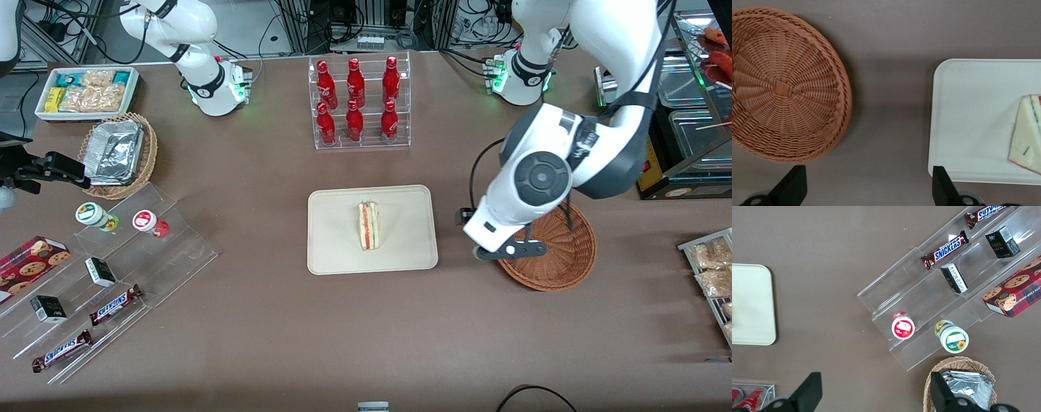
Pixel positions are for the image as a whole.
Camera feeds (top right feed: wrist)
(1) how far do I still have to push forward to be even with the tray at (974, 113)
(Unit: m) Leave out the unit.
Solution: 0.26
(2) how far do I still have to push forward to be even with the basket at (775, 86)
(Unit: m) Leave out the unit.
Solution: 0.27
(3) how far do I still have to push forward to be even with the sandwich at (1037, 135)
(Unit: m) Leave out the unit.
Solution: 0.19
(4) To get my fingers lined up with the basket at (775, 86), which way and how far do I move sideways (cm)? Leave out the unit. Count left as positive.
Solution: +21
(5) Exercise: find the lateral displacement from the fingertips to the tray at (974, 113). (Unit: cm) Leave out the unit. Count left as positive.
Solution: -19
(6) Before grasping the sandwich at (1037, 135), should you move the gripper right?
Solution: Yes
